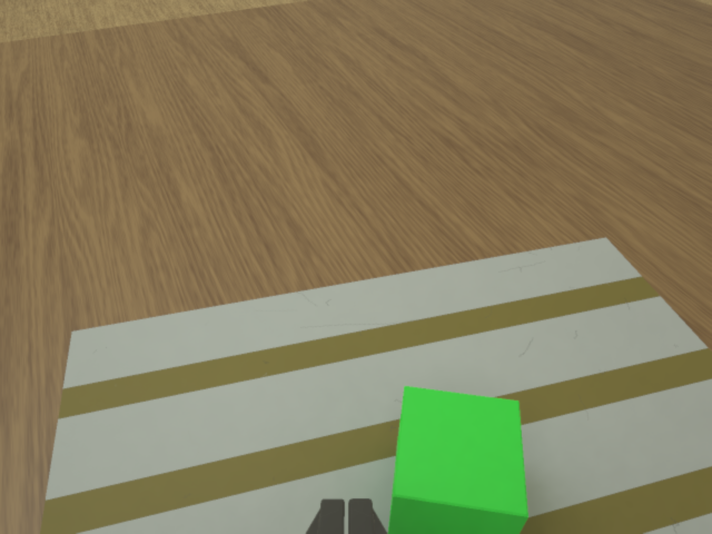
Work out whether pixel (x=641, y=392) or pixel (x=492, y=510) is the more distant one.
1. pixel (x=492, y=510) 2. pixel (x=641, y=392)
=> 2.
quick q: pixel (x=62, y=386) farther from cam than the block at (x=458, y=465)?
1. Yes 2. No
=> 1.
What's the distance from my viewpoint to pixel (x=484, y=436)?
1. 17.8 cm 2. 8.8 cm 3. 4.4 cm
=> 1.
